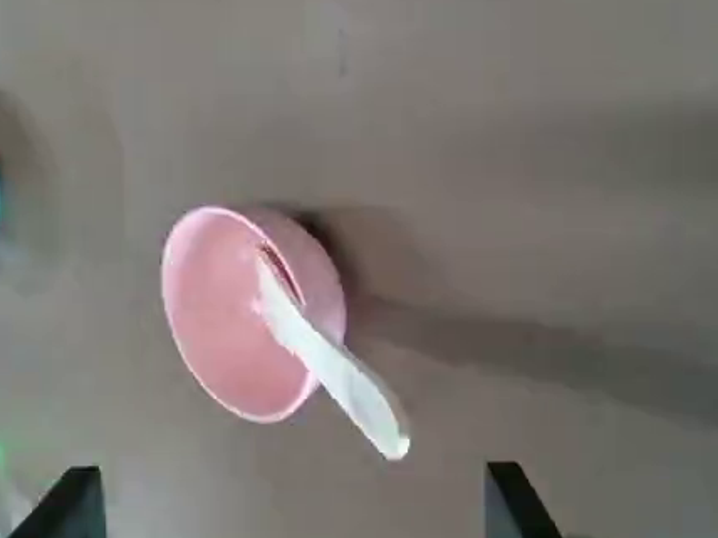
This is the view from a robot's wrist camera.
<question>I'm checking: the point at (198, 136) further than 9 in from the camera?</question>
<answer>Yes</answer>
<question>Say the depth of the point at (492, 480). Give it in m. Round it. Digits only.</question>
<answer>0.13</answer>
